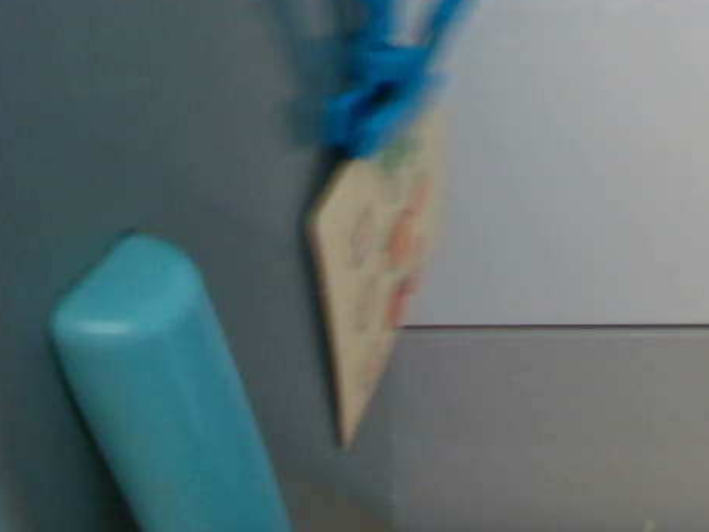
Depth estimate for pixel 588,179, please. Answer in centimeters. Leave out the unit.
40.8
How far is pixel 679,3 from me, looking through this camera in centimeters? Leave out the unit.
36.1
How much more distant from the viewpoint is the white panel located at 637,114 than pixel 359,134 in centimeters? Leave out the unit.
22.0
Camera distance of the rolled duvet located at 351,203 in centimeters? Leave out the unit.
not visible
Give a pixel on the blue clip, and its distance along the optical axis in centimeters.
383,76, 17.1 cm
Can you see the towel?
no
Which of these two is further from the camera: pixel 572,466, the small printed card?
pixel 572,466
